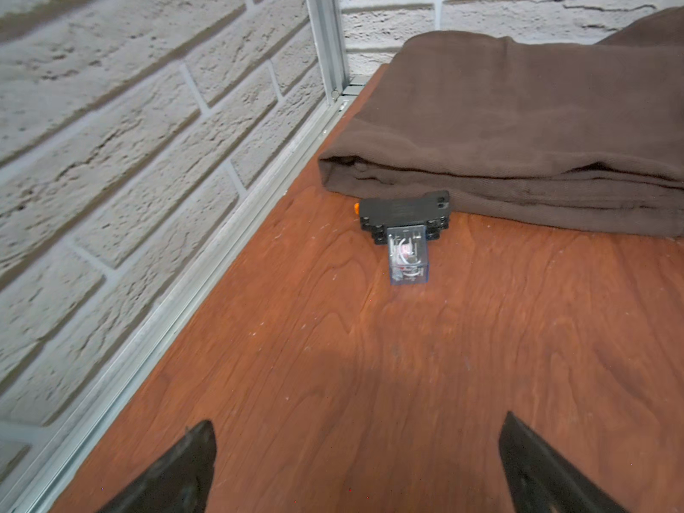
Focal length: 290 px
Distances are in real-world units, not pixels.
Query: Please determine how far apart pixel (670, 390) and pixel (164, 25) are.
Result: 411mm
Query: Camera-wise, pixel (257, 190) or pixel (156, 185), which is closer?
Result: pixel (156, 185)
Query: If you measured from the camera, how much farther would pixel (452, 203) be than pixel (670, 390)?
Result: 95mm
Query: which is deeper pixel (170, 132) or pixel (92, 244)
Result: pixel (170, 132)
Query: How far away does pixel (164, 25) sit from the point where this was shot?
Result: 248mm
